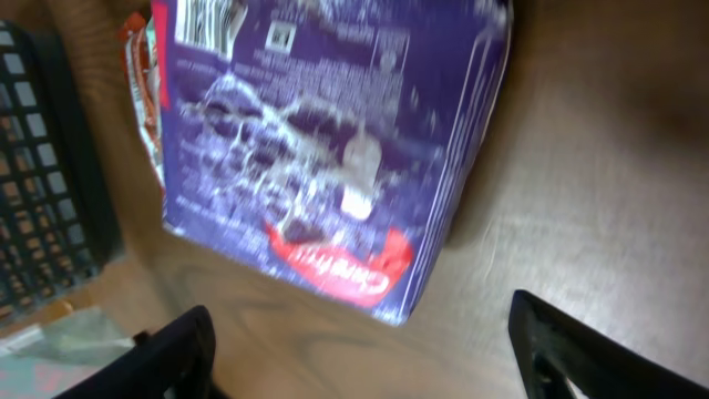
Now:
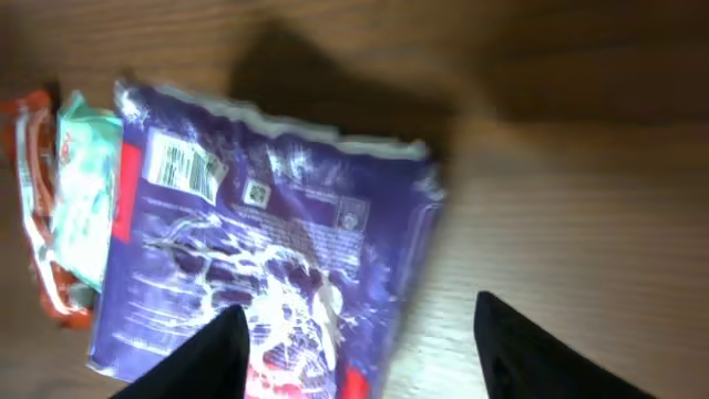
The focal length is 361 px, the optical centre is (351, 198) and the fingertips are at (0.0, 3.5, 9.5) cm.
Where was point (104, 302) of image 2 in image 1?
[165, 170]
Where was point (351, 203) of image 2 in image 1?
[389, 37]
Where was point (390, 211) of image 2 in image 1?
[438, 43]
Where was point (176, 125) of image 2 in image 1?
out of view
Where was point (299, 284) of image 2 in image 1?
[329, 137]
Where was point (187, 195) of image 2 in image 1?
[214, 53]
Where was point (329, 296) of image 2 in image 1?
[364, 148]
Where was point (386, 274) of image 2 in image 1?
[431, 120]
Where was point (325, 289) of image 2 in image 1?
[360, 141]
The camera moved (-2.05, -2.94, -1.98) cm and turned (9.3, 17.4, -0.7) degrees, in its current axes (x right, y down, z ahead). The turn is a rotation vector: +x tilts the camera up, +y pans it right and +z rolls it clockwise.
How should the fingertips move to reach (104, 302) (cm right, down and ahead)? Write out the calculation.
In image 1: (165, 170)
Lens distortion: small
Corrected for the turn = (165, 170) rotated by (-9.3, -17.4, 0.7) degrees = (-6, 226)
Parallax in x = -6 - 104 = -110 px
Pixels from centre = -6 - 351 = -357 px
Depth = (focal length · move right - pixels from centre · move ahead) / parallax = (361 · (-2.05) - (-357) · (-1.98)) / (-110) = (-740.05 - 706.86) / (-110) = -1446.91 / (-110) = 13.2 cm
Right of the camera = (x - centre x) · depth / focal length = (104 - 351) · 13.2 / 361 = -9.0 cm
Down from the camera = (y - centre y) · depth / focal length = (302 - 198) · 13.2 / 361 = 3.8 cm
Offset = (right, down, depth) - fingertips = (-9.0, 3.8, 13.2) - (0.0, 3.5, 9.5) = (-9.0, 0.3, 3.7) cm
Between the fingers? no
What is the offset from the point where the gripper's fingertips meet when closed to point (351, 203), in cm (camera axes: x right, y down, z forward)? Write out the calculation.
In image 1: (389, 37)
Lens distortion: small
Corrected for the turn = (389, 37) rotated by (-9.3, -17.4, 0.7) degrees = (281, 102)
Parallax in y = 102 - 203 = -101 px
Pixels from centre = 102 - 198 = -96 px
Depth = (focal length · move down - pixels from centre · move ahead) / parallax = (361 · (-2.94) - (-96) · (-1.98)) / (-101) = (-1061.34 - 190.08) / (-101) = -1251.42 / (-101) = 12.4 cm
Right of the camera = (x - centre x) · depth / focal length = (351 - 351) · 12.4 / 361 = 0.0 cm
Down from the camera = (y - centre y) · depth / focal length = (203 - 198) · 12.4 / 361 = 0.2 cm
Offset = (right, down, depth) - fingertips = (0.0, 0.2, 12.4) - (0.0, 3.5, 9.5) = (0.0, -3.3, 2.9) cm
Between the fingers? no
